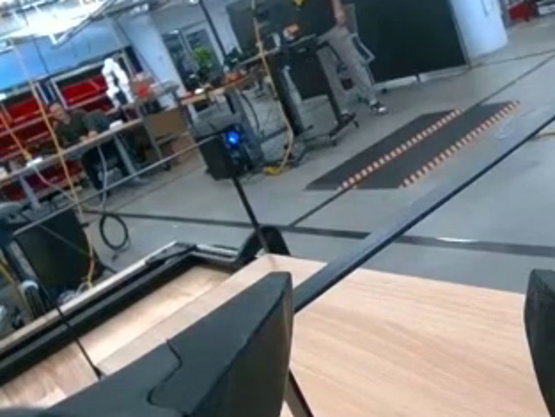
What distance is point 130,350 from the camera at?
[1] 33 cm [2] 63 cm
2
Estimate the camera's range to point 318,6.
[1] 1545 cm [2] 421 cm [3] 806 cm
2
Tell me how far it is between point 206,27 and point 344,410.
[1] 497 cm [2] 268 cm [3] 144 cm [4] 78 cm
1
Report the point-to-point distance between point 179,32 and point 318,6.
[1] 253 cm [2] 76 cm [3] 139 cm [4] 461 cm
3
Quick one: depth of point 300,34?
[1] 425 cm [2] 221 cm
1
